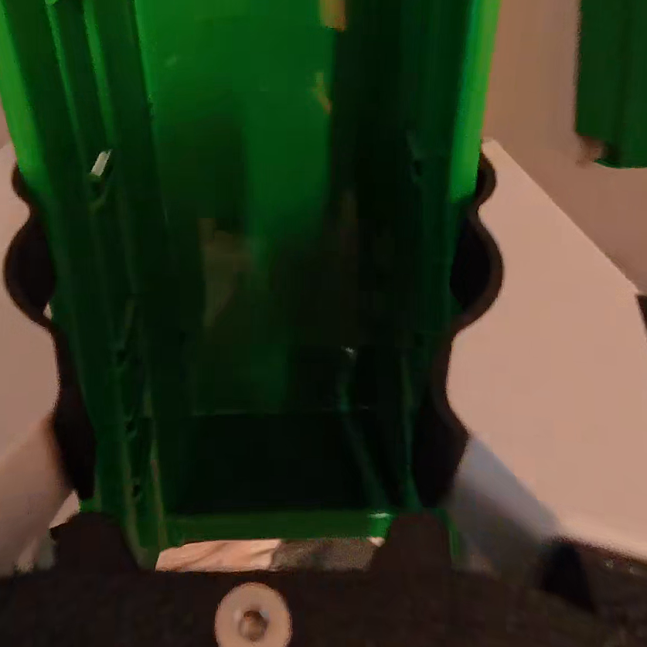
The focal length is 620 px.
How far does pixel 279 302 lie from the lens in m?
0.217

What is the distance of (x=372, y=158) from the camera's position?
0.603 ft

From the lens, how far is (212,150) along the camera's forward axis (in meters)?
0.186

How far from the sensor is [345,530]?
8.48 inches

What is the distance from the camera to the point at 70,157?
12.3 cm

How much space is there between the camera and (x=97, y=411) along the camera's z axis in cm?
15.1
